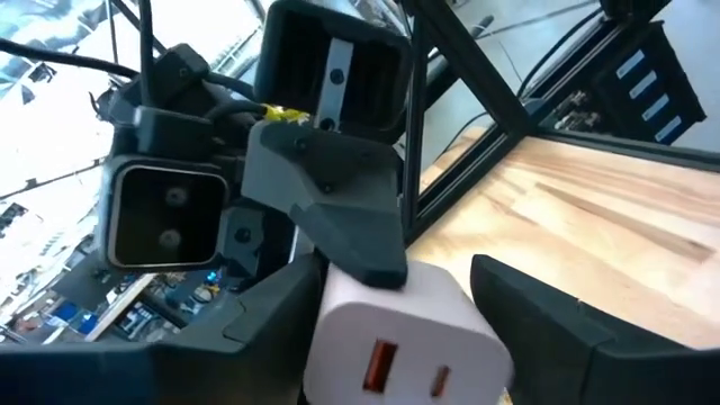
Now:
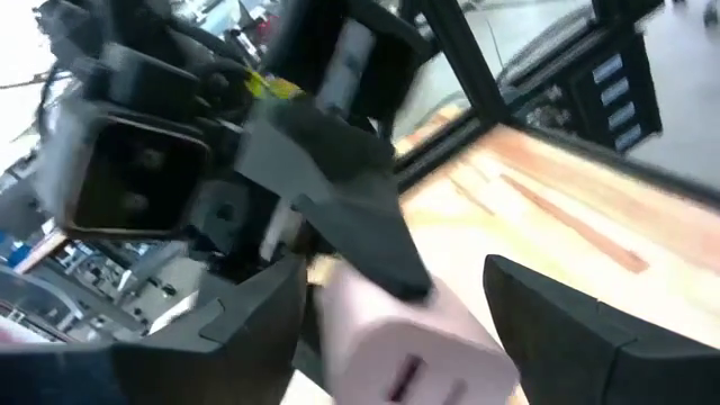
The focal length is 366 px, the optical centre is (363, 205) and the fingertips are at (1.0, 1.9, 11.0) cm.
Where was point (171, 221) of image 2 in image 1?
[207, 254]
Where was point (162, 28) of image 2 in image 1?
[198, 82]
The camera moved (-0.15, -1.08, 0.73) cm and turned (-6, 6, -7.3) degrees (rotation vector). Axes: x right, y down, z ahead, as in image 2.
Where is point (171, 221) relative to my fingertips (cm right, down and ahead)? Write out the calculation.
Same point in image 1: (207, 254)
Lens distortion: small
With the camera's turn undone = (207, 254) rotated by (6, -6, 7.3) degrees = (158, 193)
Parallax in y = 193 − 221 = -28 px
Pixels from centre = 193 − 205 = -12 px
Depth = (focal length × move down − pixels from centre × move ahead) ÷ parallax = (366 × (-1.08) − (-12) × 0.73) ÷ (-28) = (-395.28 − (-8.76)) ÷ (-28) = -386.52 ÷ (-28) = 13.8 cm
Right of the camera = (x − centre x) × depth ÷ focal length = (171 − 363) × 13.8 ÷ 366 = -7.2 cm
Down from the camera = (y − centre y) × depth ÷ focal length = (221 − 205) × 13.8 ÷ 366 = 0.6 cm
From the fingertips = (right, down, depth) − fingertips = (-7.2, 0.6, 13.8) − (1.0, 1.9, 11.0) = (-8.2, -1.3, 2.8) cm
Between the fingers? no
